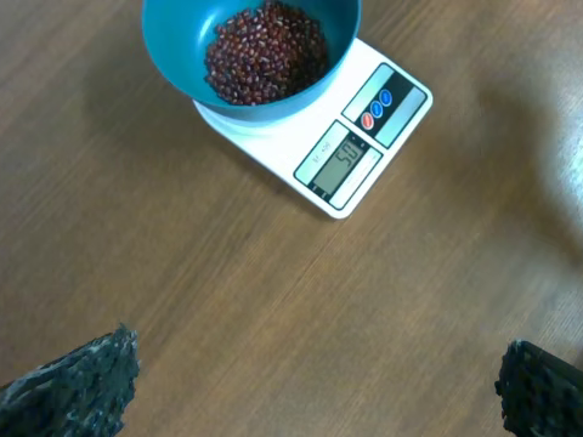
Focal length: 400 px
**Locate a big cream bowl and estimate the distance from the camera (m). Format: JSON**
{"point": null, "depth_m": null}

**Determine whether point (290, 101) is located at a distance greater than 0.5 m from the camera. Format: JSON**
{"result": false}

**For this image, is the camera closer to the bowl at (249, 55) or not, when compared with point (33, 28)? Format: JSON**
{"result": true}

